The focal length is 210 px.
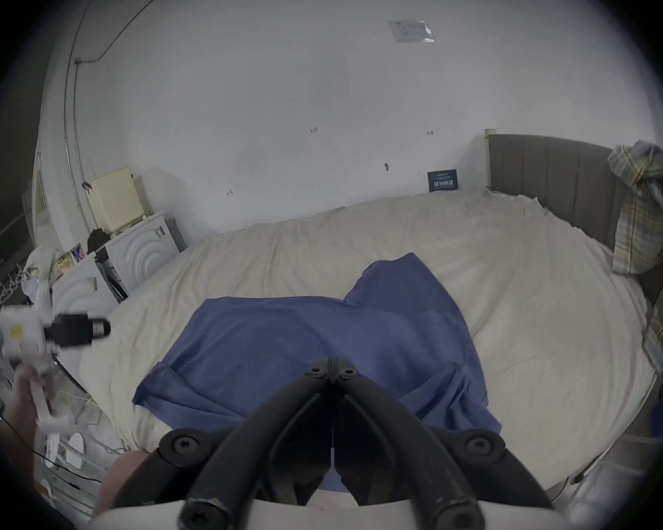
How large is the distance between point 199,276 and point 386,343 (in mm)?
742

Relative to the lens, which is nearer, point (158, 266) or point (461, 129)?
point (461, 129)

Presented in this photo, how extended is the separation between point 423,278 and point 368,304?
132 mm

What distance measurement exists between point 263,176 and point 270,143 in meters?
0.205

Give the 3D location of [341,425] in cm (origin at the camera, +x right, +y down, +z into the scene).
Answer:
(0.5, 7.6, 8.2)

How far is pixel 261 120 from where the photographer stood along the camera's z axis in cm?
97.5

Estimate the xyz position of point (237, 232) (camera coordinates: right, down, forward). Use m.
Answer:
(-0.575, -0.199, 1.208)

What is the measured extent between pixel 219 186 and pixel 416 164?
3.947ft

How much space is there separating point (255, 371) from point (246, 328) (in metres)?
0.123

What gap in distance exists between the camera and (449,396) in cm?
19.1

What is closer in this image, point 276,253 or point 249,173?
point 276,253

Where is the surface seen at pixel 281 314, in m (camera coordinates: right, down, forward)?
(-0.108, 0.106, 0.442)

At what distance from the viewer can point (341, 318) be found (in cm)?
38.9

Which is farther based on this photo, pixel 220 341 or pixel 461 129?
pixel 461 129

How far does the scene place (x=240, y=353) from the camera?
0.369 meters

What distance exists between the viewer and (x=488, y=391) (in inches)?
7.81

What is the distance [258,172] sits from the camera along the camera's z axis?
44.66 inches

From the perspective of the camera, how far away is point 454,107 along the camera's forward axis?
79.5 centimetres

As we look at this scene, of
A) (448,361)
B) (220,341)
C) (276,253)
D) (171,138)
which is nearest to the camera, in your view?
(448,361)

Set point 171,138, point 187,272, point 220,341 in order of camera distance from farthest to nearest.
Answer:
point 171,138 > point 187,272 > point 220,341

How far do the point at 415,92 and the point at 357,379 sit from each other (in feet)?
4.102

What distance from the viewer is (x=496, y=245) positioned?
438 mm

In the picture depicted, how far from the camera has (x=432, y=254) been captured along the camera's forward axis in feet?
1.623
